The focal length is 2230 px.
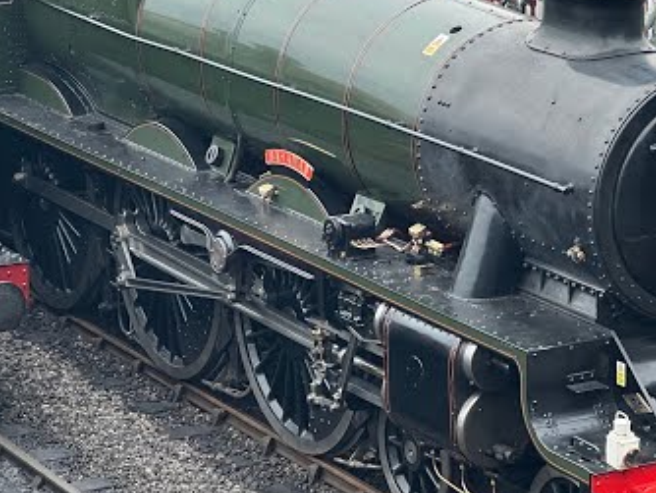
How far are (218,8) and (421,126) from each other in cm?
227

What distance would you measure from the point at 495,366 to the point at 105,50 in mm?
4926

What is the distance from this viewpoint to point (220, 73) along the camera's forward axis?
44.7ft

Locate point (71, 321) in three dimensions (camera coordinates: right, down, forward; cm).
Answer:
(-182, 53, 1593)

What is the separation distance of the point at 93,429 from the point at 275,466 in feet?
4.38

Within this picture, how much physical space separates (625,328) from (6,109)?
6.14 metres

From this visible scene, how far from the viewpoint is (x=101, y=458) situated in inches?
528

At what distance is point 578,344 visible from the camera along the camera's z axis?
35.3 ft

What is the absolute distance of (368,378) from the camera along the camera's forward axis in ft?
40.6

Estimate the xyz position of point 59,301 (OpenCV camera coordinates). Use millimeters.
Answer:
(-1908, 391, 15996)

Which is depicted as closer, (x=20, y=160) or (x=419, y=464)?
(x=419, y=464)

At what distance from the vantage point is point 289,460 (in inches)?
522

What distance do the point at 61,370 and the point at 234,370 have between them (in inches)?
58.2

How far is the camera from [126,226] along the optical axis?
1470 cm

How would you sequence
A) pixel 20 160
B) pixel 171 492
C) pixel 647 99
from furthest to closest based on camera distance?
1. pixel 20 160
2. pixel 171 492
3. pixel 647 99

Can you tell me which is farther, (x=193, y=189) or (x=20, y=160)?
(x=20, y=160)

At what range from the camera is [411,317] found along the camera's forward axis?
1159cm

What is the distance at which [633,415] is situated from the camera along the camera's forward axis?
10.8m

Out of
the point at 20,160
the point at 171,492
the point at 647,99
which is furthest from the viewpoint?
the point at 20,160

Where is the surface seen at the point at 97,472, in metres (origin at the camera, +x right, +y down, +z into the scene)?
(-1.36, 1.33, 13.21)

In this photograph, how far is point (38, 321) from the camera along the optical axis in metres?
16.1

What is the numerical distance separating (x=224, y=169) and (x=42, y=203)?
8.70 ft

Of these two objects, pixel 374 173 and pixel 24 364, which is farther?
pixel 24 364
